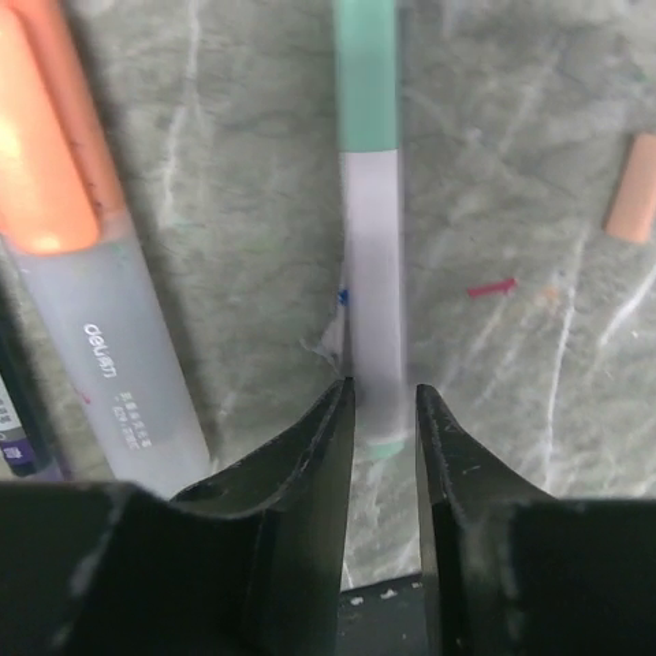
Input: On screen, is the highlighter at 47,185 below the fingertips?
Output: No
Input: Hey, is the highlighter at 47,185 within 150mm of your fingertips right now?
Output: Yes
